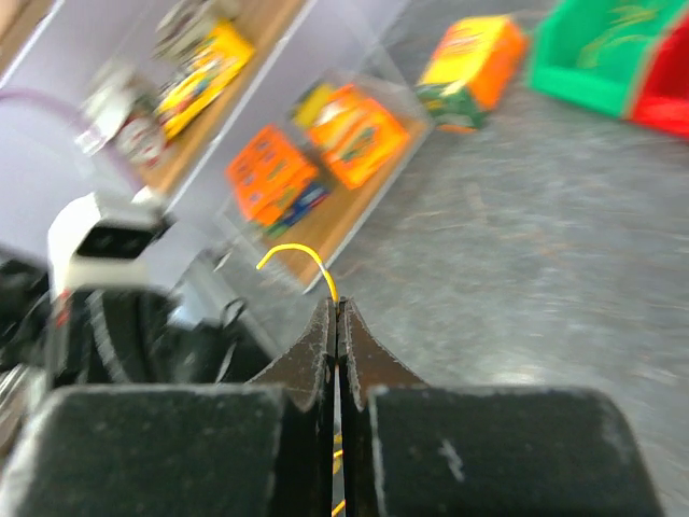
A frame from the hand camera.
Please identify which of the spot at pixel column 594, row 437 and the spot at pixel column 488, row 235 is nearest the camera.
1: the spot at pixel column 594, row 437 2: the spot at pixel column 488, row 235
1
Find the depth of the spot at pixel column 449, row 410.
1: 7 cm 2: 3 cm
2
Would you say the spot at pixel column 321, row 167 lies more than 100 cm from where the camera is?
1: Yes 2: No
2
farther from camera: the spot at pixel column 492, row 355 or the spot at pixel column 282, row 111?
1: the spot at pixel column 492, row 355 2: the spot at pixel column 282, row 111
2
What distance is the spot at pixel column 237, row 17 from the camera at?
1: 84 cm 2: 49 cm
2
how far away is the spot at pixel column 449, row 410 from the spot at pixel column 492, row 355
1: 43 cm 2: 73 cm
1
